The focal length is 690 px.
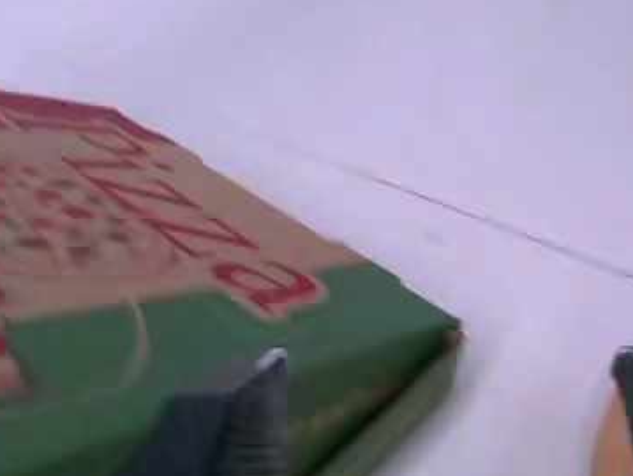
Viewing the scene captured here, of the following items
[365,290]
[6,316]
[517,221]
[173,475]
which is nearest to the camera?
[173,475]

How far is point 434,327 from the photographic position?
23.4cm

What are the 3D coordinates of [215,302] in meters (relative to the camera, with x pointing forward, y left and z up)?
(0.206, 0.029, -0.019)

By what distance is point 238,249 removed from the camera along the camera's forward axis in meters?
0.244

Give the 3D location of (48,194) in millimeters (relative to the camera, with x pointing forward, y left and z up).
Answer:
(243, 88, 14)

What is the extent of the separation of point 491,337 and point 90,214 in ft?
0.558

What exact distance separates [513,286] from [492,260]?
0.77 inches

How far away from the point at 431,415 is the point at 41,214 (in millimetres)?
158

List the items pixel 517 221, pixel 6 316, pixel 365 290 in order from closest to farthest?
pixel 6 316 → pixel 365 290 → pixel 517 221

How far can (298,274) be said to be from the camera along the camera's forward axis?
239 millimetres

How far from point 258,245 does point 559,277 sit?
6.12 inches

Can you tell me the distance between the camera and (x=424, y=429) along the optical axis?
0.872 feet

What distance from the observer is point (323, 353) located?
0.641ft

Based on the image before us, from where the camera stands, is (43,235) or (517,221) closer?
(43,235)

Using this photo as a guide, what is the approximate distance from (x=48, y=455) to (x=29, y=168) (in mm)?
148

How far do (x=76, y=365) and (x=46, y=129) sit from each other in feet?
0.528

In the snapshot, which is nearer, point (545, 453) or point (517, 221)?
point (545, 453)

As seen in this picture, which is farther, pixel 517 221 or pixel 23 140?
pixel 517 221

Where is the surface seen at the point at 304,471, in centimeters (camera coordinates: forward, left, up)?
(20.9, 0.4, -7.2)

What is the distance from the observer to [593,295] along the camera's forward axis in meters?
0.314

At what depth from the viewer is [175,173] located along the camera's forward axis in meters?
0.295

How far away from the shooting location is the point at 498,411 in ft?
0.887

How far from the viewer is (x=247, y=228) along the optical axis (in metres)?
0.263
